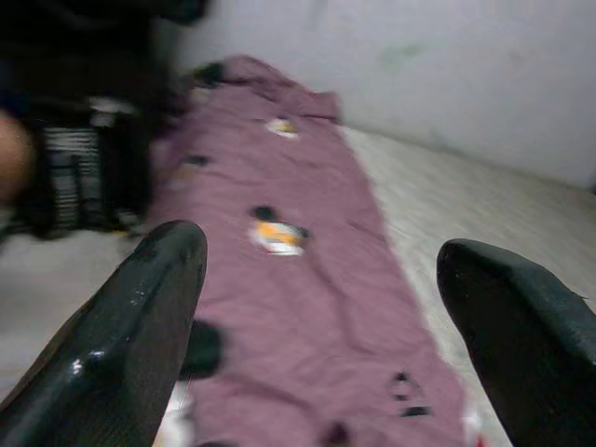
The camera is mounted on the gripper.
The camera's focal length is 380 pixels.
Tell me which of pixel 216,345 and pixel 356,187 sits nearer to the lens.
pixel 216,345
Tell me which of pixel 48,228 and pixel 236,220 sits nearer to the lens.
pixel 236,220
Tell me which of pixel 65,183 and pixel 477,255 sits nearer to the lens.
pixel 477,255
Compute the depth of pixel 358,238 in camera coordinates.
0.745 m
